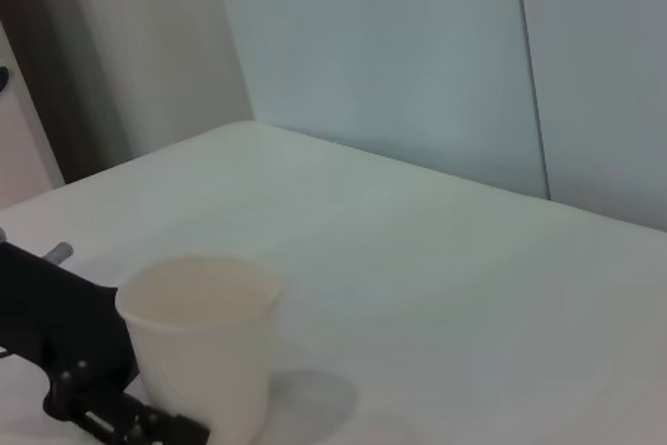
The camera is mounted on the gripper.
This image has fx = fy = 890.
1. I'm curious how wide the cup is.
63 mm
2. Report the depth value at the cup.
403 mm
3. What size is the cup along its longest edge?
98 mm
